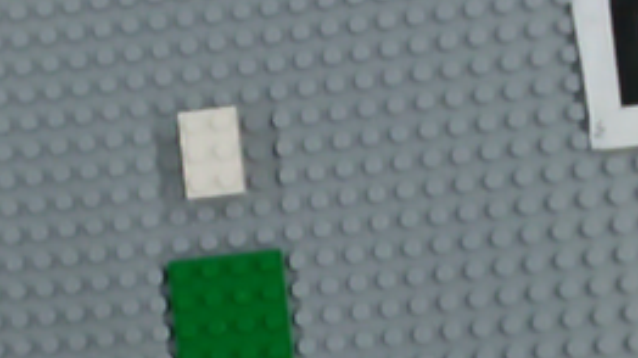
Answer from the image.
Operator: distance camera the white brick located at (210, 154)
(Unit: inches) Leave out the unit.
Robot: 11.7
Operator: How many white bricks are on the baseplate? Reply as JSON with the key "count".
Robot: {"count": 1}
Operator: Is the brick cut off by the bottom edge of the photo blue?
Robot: No, it's green.
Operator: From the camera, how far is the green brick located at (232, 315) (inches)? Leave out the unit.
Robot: 11.7
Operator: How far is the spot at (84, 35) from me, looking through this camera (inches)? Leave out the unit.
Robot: 12.2
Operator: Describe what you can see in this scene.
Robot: A grey studded baseplate fills the view, with a small white brick left of centre and a larger green brick below it, cut off by the bottom edge. In the upper right corner, part of a black shape with a white border is visible.
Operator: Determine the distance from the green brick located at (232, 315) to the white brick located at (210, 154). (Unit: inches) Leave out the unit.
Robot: 1.7
